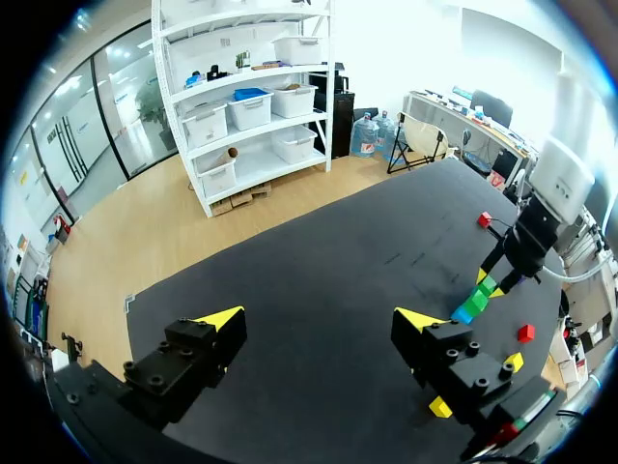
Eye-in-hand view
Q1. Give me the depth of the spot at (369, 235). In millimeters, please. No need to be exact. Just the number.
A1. 399

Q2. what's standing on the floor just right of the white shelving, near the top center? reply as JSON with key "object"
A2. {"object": "large water bottles"}

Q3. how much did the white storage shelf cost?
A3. Can't tell the shelf's price from a photo.

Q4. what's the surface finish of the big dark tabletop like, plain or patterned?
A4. plain, with a few faint dark marks

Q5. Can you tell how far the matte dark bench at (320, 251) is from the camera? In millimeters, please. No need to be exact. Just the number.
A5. 372

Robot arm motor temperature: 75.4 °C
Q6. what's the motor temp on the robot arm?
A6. The robot arm motor is at 75.4 °C.

